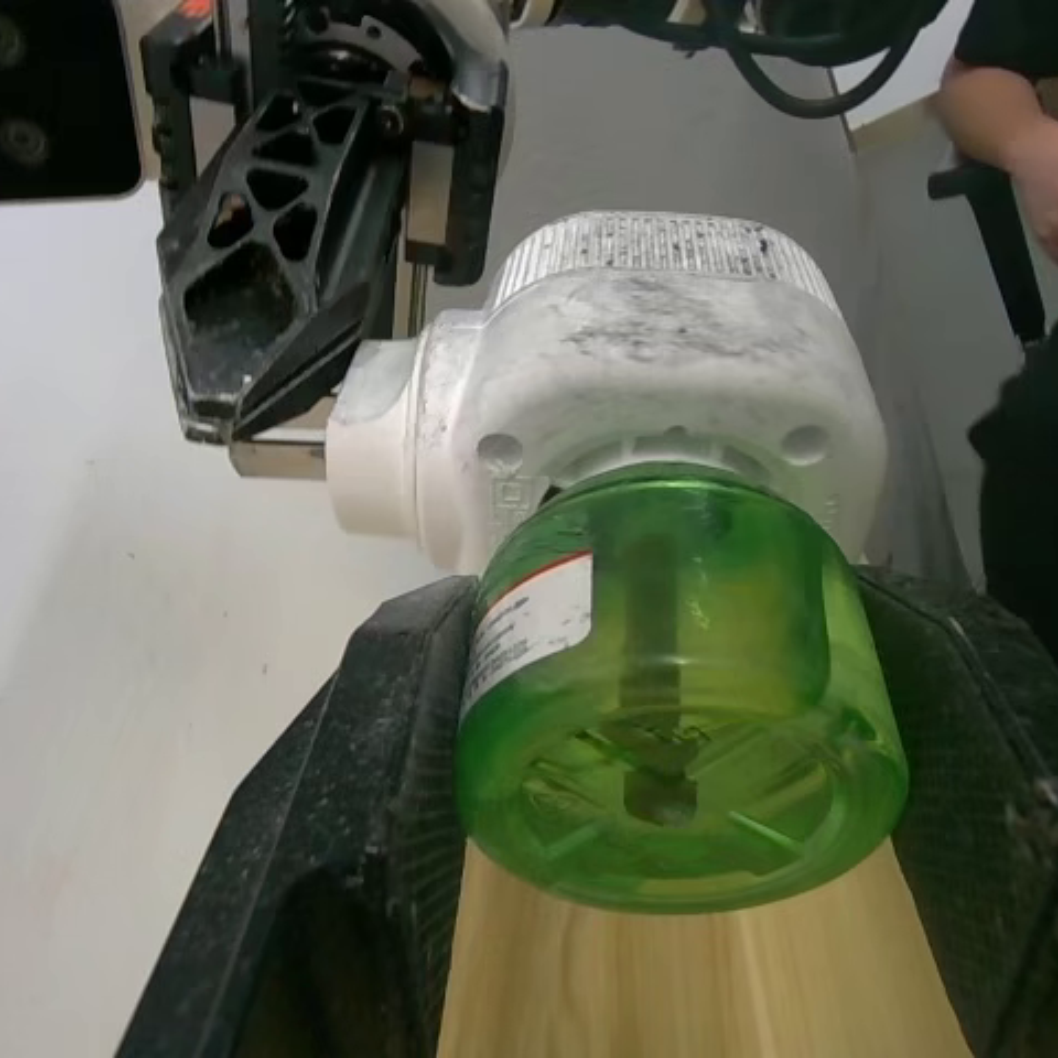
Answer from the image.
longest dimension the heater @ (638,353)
3.3 in.

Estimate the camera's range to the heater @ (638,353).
3.6 in.

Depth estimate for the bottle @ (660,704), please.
2.6 in.

